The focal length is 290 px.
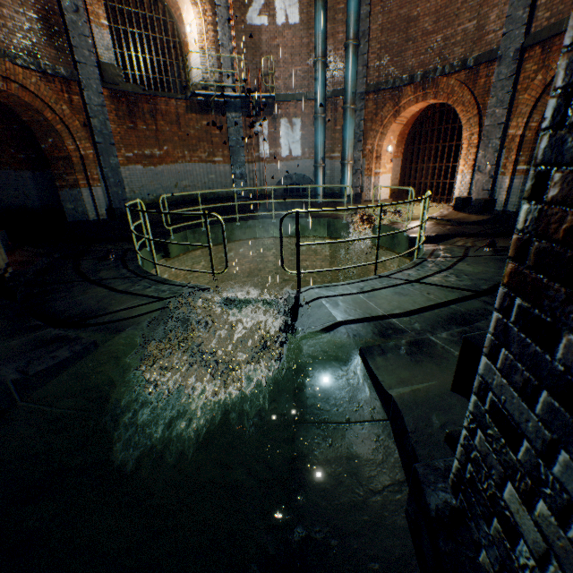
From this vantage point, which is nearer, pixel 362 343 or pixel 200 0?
pixel 362 343

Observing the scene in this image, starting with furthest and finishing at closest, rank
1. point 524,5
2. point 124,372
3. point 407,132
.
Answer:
1. point 407,132
2. point 524,5
3. point 124,372

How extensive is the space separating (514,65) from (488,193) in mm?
3437

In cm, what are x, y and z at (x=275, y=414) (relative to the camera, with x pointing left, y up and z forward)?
(10, -112, 253)

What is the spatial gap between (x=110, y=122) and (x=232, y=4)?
6.40 m

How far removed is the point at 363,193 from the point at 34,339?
502 inches

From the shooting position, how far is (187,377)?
3.02 meters

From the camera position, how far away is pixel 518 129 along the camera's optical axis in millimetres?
8195

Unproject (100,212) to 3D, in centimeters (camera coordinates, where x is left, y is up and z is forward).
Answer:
(671, 267, 1035)

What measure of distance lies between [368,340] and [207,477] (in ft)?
6.61

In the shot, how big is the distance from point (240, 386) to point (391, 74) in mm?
13395

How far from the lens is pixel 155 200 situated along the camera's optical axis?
12.2 meters

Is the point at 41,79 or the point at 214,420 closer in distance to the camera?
the point at 214,420

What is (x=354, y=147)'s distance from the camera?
1274cm

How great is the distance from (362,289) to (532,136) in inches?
311

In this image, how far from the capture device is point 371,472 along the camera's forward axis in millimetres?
1841

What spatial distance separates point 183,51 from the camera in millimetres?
13734

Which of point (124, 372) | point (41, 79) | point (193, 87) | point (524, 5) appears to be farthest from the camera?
point (193, 87)

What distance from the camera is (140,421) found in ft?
8.21

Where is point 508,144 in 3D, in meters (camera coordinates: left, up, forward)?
(-6.62, 4.24, 8.56)

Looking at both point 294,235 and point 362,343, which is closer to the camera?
point 362,343

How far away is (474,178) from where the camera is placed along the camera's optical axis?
9883 millimetres

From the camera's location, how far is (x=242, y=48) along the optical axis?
39.7 ft
